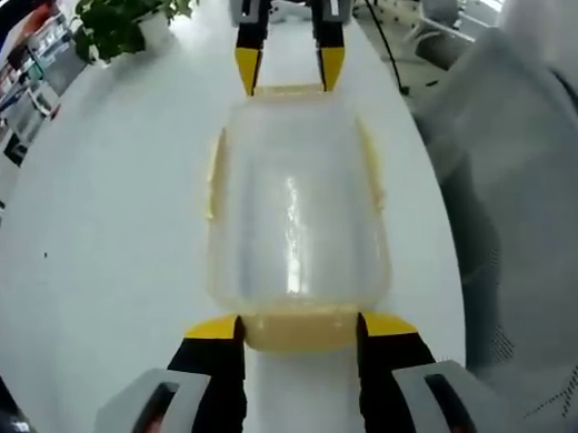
> Depth-wise, which is further back, the surface at [419, 290] or the surface at [375, 133]?
surface at [375, 133]
> At what distance from the camera does the white table @ [103, 217] appear, in inches?
9.7
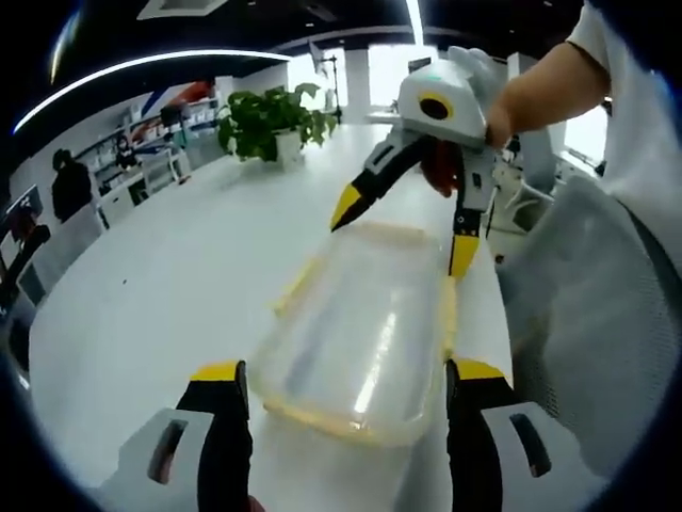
> Depth-wise, which is further back, the surface at [443, 153] or the potted plant @ [272, 121]?
potted plant @ [272, 121]
> At what distance from the camera does the white worktop @ [161, 288] appear, in inches?
10.1
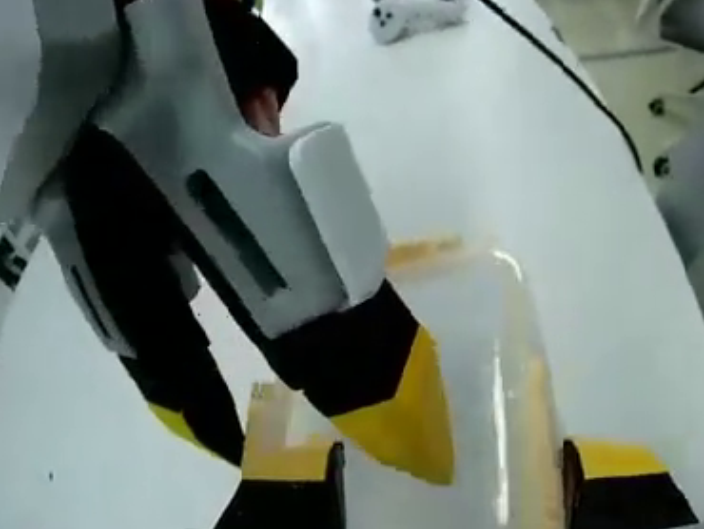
> Depth-wise, which is further back, the surface at [661, 406] or the surface at [579, 92]?
surface at [579, 92]
> At what distance from the camera does the surface at [676, 195] appear, in inches?
7.3
